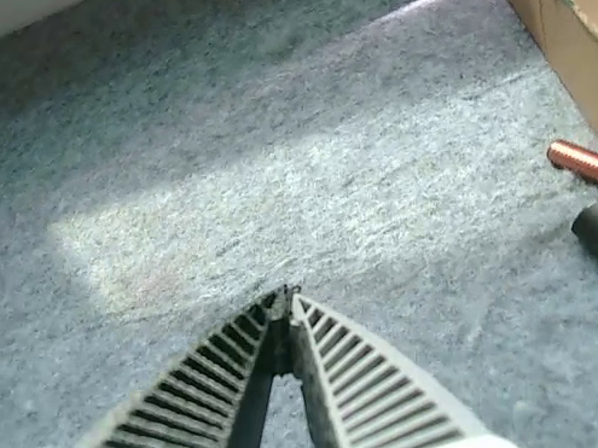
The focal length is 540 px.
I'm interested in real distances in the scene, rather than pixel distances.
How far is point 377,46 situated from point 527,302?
15.7cm

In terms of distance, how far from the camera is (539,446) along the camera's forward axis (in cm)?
15.6

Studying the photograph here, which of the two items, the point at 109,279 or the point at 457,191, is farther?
the point at 109,279

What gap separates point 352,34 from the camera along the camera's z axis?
0.955 feet

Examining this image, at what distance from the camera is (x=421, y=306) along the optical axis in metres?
0.193

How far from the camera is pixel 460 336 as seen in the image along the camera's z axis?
0.182 metres

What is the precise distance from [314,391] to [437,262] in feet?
0.357

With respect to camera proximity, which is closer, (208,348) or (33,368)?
(208,348)

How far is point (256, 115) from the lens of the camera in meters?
0.286

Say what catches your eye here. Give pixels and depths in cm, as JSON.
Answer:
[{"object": "carpet", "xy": [297, 143], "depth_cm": 26.2}]

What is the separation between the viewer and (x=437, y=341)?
0.184 m

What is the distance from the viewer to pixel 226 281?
23.5 cm

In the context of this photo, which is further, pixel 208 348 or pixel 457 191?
pixel 457 191

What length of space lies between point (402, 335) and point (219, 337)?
0.316 feet

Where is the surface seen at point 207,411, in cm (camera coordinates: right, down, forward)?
(-1.5, 3.1, 9.2)

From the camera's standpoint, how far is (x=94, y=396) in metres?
0.232

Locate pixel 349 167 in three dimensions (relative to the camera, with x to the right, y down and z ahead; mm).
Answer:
(23, -25, 241)

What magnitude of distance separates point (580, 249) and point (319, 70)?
0.161 meters
